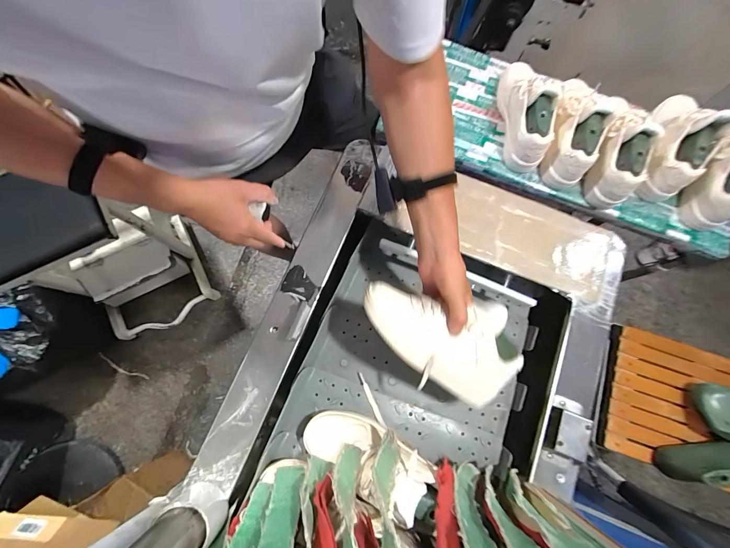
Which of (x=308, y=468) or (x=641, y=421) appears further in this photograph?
(x=641, y=421)

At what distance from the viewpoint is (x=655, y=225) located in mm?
734

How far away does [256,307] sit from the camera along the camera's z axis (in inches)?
53.80

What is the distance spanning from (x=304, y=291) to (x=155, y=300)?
102.4 centimetres

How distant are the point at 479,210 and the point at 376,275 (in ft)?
0.826

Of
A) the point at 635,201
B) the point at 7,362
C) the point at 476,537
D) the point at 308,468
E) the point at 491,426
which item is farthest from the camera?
the point at 7,362

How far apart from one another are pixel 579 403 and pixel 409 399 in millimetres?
291

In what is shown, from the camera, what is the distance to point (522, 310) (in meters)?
0.690

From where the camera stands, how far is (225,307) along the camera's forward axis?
1.348 m

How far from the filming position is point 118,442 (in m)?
1.199

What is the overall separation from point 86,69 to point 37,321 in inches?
44.26

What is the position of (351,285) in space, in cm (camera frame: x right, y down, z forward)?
(-2.9, 2.4, 68.4)

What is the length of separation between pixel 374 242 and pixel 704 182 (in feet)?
2.421

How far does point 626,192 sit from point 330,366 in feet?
2.376

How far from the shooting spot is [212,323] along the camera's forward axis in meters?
1.332

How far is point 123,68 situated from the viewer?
273mm

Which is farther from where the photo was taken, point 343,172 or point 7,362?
point 7,362

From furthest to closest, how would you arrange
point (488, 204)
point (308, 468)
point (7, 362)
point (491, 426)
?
point (7, 362) > point (488, 204) > point (491, 426) > point (308, 468)

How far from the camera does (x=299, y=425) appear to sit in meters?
0.580

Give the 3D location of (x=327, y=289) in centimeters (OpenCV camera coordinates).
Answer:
(-7.0, 3.0, 60.7)

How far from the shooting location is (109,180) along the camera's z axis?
1.271 ft

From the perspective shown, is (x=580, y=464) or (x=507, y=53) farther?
(x=507, y=53)

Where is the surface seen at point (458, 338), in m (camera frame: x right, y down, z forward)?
(0.142, 0.097, 0.488)
